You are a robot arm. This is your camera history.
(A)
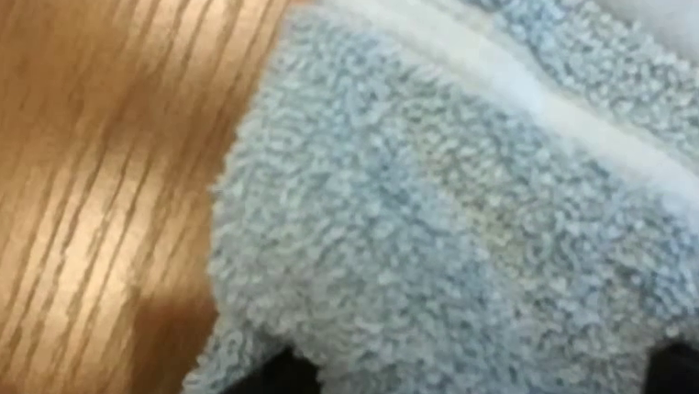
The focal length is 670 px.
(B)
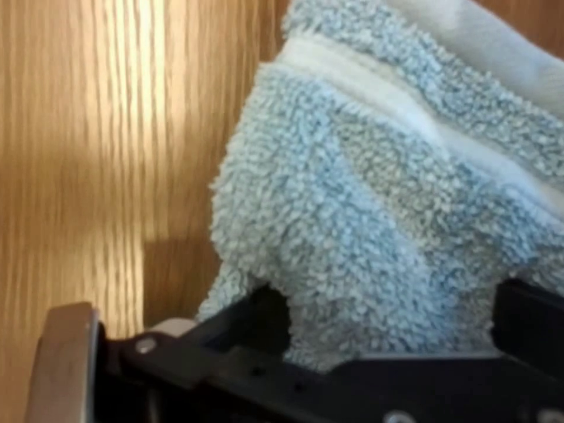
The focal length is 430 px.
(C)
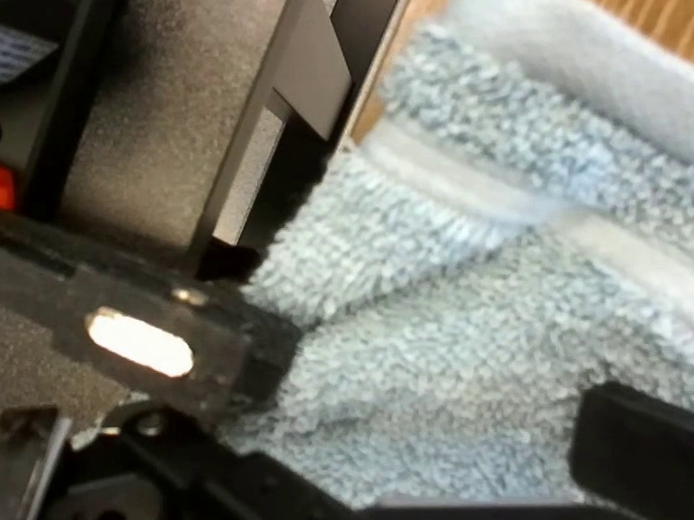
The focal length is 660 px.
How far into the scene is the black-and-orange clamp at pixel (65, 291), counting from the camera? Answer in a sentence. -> The camera is 0.109 metres from the black-and-orange clamp at pixel (65, 291).
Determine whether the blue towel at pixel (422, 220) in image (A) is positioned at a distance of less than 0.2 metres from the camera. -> yes
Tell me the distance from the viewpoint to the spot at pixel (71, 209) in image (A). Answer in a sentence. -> The spot at pixel (71, 209) in image (A) sits about 0.140 metres away.
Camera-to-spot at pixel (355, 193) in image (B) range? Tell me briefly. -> Estimated at 0.126 metres.
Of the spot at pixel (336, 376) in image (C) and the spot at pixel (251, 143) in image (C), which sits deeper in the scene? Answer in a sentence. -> The spot at pixel (251, 143) in image (C) is the more distant one.
